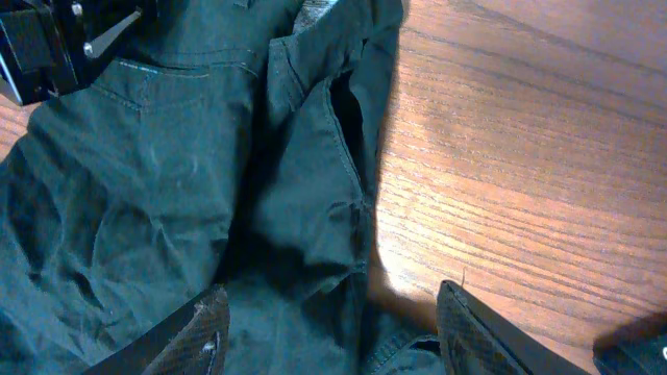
1. Report the depth value at pixel (139, 257). I need it in cm.
about 22.9cm
2. Could you estimate how far pixel (147, 30) is from the camera in cm?
about 24.5cm
3. How far away from the viewer does pixel (473, 66) sit in cm?
about 22.0cm
4. Which of pixel (595, 75) and pixel (81, 211) is at the greater distance from the camera?
pixel (81, 211)
5. At what distance from the camera does pixel (400, 344) appear in cm?
about 22.2cm
6. Given 50cm, is pixel (525, 311) nearer the camera than that? (Y/N)
Y
7. Find the real distance, not the image one, between pixel (525, 311) and pixel (147, 30). I need it in cm.
about 32.6cm
